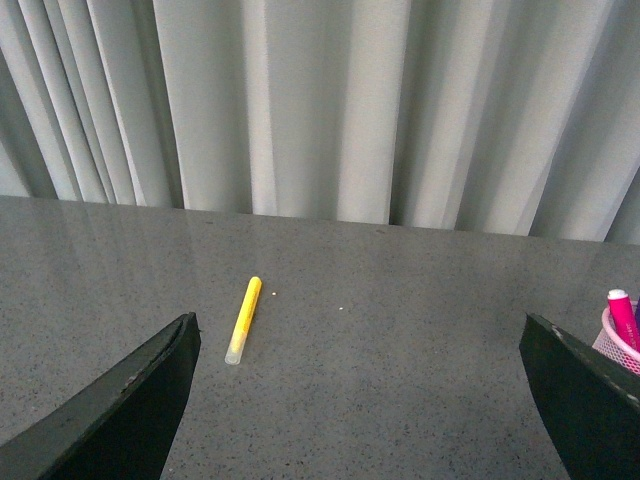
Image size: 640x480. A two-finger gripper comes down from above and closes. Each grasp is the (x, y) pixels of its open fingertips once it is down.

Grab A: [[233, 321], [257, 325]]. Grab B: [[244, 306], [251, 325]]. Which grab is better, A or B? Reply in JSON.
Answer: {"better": "A", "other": "too_narrow"}

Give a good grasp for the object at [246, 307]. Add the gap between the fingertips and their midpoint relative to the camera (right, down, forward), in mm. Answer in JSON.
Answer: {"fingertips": [[232, 314], [262, 316]], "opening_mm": 35, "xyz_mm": [-84, 81, 464]}

